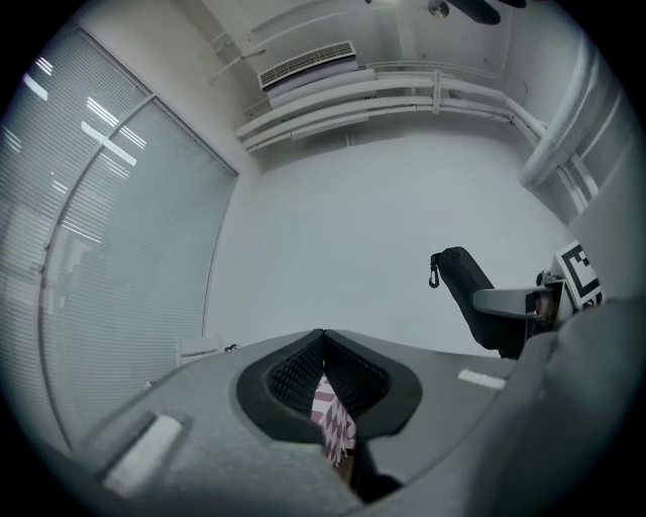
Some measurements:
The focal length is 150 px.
1. Let me know the depth of the point at (360, 148). Tell me briefly.
Maybe 123.6 centimeters.
2. Tell me the distance from the viewpoint to the point at (368, 207). Tell me briefly.
Roughly 103.7 centimeters from the viewpoint.
3. Determine whether the point at (448, 265) is positioned farther from the camera than the point at (457, 206). (Y/N)
N.
